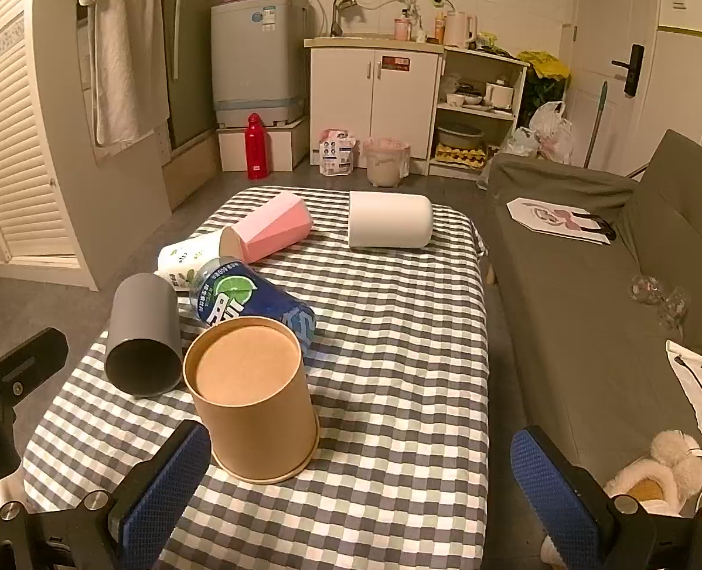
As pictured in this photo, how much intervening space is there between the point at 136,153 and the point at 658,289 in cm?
189.0

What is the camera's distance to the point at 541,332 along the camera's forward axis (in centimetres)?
65.0

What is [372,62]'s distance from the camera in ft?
5.58

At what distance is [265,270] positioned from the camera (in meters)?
0.42

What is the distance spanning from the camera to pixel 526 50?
1757 millimetres

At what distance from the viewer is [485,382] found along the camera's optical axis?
0.30m

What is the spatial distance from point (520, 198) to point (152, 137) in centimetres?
153.9

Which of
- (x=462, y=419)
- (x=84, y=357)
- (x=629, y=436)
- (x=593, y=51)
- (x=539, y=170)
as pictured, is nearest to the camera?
(x=462, y=419)

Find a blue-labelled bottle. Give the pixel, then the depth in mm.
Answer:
[254,304], 276 mm

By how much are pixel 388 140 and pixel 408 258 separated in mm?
1600

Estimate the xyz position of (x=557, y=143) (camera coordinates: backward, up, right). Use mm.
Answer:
(-1679, 821, 1138)

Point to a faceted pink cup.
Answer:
[275,226]

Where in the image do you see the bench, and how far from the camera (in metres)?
[398, 395], 0.283 metres

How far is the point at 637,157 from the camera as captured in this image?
1.05 meters

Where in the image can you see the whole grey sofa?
[656, 255]

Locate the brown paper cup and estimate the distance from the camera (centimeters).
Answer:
[250, 403], 18.7 centimeters

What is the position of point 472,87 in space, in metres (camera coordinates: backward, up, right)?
(-1.867, 1.211, 0.710)

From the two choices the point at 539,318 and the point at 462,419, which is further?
the point at 539,318

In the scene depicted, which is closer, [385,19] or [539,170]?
[539,170]

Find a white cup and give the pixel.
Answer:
[388, 220]

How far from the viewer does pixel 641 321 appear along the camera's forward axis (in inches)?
25.81

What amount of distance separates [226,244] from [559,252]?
33.82 inches

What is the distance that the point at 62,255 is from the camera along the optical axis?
1.15 metres
